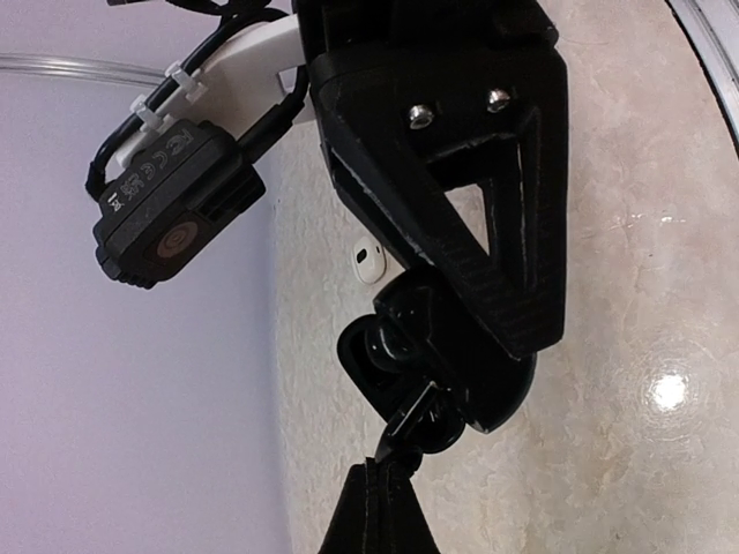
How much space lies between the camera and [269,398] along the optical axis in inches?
28.70

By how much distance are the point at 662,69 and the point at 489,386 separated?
25.7cm

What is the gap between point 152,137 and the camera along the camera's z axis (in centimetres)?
10.2

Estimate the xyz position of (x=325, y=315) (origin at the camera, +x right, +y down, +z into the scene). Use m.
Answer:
(-0.064, 0.053, 0.569)

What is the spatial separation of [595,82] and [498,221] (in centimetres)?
22.9

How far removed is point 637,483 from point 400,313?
9.16 inches

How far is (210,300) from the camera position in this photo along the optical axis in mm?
705

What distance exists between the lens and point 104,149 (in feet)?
0.327

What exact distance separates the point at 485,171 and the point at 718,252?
0.180 metres

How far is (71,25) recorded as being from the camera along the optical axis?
0.503 m

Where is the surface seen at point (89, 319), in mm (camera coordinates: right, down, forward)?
(-475, 70, 574)

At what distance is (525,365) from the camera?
10.0 cm

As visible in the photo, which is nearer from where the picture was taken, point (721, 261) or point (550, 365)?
point (721, 261)

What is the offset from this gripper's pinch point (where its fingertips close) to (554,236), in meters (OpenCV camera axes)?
(0.045, -0.061, 0.001)

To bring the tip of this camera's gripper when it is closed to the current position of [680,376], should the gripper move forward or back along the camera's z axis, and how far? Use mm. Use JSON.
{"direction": "forward", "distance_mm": 99}

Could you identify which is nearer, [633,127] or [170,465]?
[633,127]

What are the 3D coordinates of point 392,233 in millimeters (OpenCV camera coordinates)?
(7, -14, 125)

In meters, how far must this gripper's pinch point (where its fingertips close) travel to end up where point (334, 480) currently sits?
0.497

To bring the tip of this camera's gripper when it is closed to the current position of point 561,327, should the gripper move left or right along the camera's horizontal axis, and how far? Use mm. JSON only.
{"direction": "right", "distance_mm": 47}

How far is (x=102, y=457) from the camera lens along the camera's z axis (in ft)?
1.758

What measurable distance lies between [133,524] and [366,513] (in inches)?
28.56

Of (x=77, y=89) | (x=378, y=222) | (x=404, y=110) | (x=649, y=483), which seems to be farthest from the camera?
(x=77, y=89)

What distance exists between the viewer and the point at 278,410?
702 mm

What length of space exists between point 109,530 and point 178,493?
0.502 ft

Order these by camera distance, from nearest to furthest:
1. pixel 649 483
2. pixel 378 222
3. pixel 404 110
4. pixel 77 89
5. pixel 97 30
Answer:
pixel 404 110 → pixel 378 222 → pixel 649 483 → pixel 97 30 → pixel 77 89

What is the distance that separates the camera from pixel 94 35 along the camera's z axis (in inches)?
21.47

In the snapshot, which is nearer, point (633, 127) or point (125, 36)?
point (633, 127)
